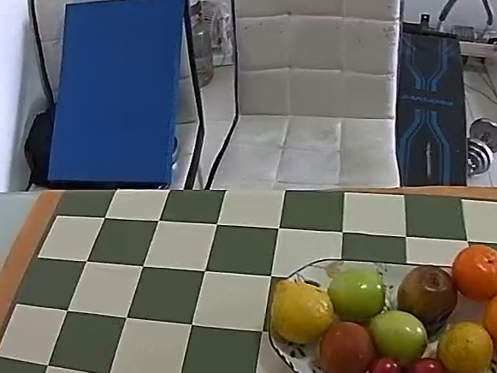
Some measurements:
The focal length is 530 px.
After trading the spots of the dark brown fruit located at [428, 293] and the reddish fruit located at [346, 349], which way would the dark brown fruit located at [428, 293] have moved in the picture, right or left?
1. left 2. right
1. left

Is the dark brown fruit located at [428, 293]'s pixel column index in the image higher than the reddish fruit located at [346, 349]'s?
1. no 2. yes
2. yes

